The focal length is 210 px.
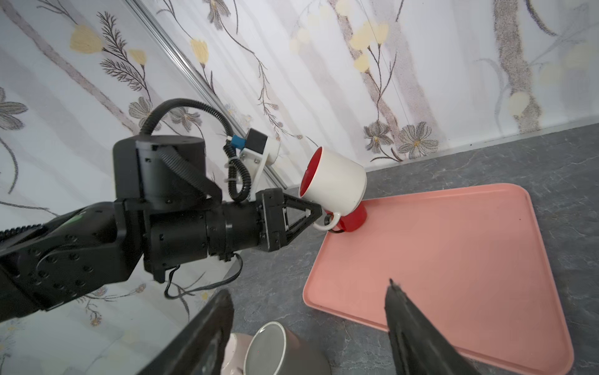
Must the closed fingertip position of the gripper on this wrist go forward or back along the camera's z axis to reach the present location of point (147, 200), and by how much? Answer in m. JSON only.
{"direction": "forward", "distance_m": 0.101}

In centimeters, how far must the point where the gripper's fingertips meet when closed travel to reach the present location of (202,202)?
17.3

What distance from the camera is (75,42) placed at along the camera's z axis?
22.46 inches

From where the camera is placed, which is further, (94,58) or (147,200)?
(94,58)

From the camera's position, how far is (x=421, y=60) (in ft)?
1.541

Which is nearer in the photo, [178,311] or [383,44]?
[383,44]

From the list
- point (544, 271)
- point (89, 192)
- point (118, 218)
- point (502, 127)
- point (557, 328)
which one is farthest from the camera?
point (89, 192)

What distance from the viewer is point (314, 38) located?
1.768 ft

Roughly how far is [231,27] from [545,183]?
78.8 centimetres

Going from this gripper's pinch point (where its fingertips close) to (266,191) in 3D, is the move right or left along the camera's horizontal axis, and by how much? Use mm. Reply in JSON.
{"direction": "left", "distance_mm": 45}

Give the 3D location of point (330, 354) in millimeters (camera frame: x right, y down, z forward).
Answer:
(38, 270, 351)

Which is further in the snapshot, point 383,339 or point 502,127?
point 502,127

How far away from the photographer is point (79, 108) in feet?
1.843

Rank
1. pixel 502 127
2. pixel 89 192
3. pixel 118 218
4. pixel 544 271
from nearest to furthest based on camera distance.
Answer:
1. pixel 118 218
2. pixel 544 271
3. pixel 502 127
4. pixel 89 192

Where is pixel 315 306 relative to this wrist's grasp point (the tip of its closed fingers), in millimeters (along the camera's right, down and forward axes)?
(18, 184, 325)

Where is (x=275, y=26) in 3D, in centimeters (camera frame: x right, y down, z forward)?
(-8.5, -38.2, 56.1)

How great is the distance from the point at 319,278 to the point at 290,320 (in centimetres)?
9.9

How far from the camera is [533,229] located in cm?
30.3

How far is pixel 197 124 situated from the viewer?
779 millimetres

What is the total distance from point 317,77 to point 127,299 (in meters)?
0.778

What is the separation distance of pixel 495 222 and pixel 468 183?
0.105 meters

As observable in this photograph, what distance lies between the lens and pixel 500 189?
0.371 meters

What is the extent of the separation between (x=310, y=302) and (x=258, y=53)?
2.099 feet

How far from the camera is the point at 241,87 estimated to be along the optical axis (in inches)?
29.13

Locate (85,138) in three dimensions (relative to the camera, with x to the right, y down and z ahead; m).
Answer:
(-0.594, -0.103, 0.562)

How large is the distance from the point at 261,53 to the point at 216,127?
0.336m

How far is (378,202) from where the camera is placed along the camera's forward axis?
52.9cm
